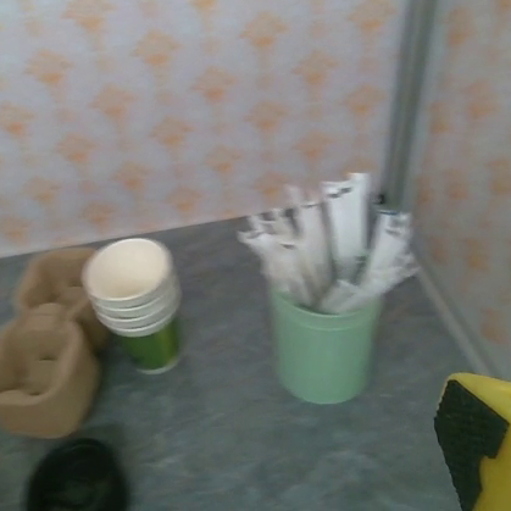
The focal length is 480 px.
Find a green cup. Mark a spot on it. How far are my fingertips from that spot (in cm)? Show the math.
Where the fingertips would meet: at (201, 394), depth ≈ 9.3 cm
Green cup: at (323, 350), depth ≈ 46.1 cm
Forward = object depth - fingertip depth = 46.1 - 9.3 = 36.8 cm
Right of the fingertips ≈ 12.0 cm
Down from the fingertips ≈ 9.6 cm
Total distance = √(forward² + right² + down²) = √(36.8² + 12.0² + 9.6²) = 39.9 cm
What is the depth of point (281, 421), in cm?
51.6
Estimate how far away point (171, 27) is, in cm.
60.9
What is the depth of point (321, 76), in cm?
67.0
